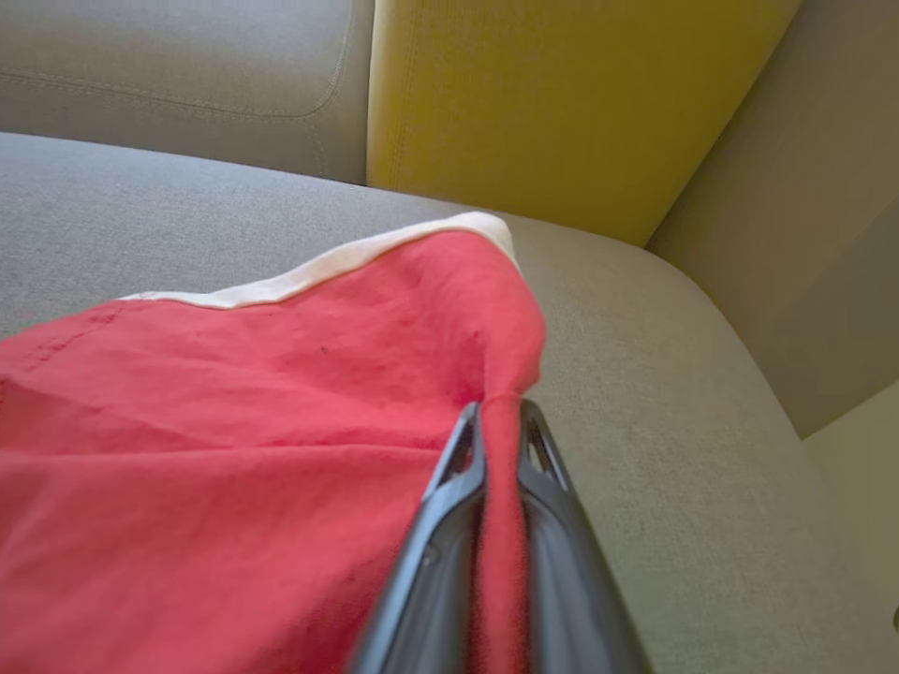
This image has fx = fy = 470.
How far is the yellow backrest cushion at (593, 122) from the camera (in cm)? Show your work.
Physical size ≈ 31.2 cm
Endpoints: (369, 122), (726, 122)
Apparent size = 726 − 369 = 357 px
Depth = focal length × physical size ÷ apparent size = 470 × 31.2 ÷ 357 = 41.1 cm
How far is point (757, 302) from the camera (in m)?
0.37
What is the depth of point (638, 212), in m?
0.45
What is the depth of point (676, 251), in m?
0.46
